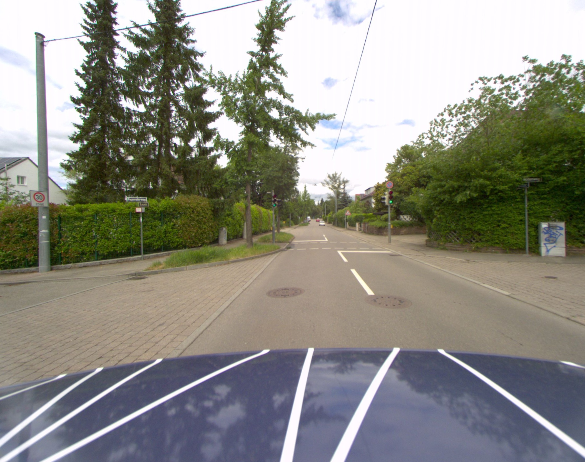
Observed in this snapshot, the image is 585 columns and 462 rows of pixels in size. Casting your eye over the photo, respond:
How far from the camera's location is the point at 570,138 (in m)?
7.30

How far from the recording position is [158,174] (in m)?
14.5

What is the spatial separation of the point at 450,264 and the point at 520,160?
13.8 ft

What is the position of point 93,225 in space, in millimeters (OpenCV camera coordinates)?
(-8084, -230, 11094)

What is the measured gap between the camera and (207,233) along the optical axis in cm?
1463

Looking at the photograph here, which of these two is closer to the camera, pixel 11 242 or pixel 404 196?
pixel 11 242

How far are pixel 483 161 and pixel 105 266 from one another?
51.1 ft

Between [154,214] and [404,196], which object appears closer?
[154,214]

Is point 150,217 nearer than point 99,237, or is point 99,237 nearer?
point 99,237

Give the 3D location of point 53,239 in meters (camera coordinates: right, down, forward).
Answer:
(-9.30, 0.31, 10.75)

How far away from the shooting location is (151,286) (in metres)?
7.91

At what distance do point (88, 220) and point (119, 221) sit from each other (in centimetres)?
103

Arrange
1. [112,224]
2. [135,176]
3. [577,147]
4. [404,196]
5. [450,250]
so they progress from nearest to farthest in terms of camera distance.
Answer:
[577,147] < [450,250] < [112,224] < [135,176] < [404,196]

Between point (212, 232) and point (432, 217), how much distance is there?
1189 cm

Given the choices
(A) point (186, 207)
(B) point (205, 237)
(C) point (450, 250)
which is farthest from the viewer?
(B) point (205, 237)

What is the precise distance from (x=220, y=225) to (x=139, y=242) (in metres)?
5.14

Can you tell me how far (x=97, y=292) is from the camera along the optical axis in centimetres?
750

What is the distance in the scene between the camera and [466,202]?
9.44 metres

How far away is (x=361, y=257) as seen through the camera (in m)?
11.0

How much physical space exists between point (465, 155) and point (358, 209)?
35.3m

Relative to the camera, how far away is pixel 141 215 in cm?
1176

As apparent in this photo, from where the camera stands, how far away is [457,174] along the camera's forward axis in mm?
10533

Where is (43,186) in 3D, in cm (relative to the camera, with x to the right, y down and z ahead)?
(-2902, -525, 3206)
